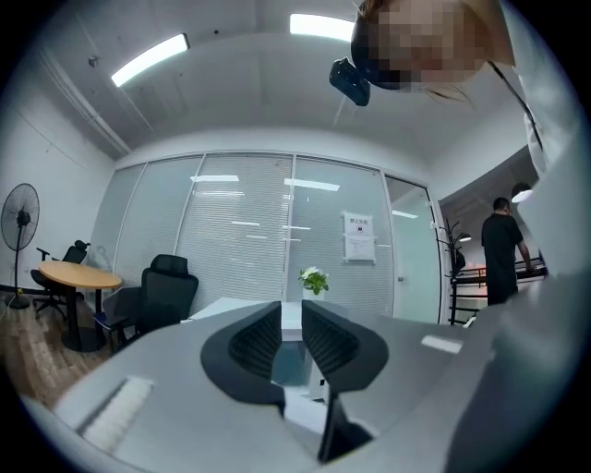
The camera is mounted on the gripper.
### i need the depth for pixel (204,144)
143.5cm.

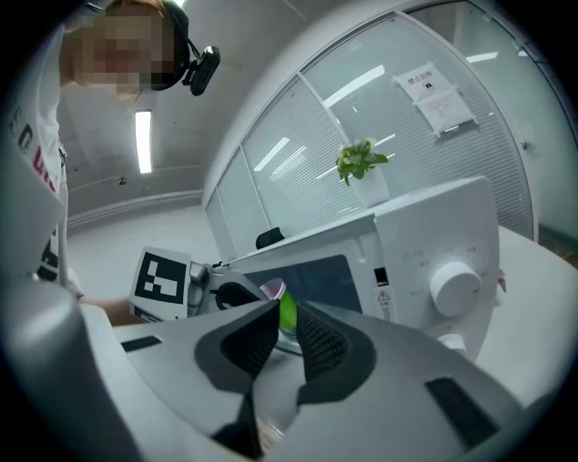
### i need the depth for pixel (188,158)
260.2cm.

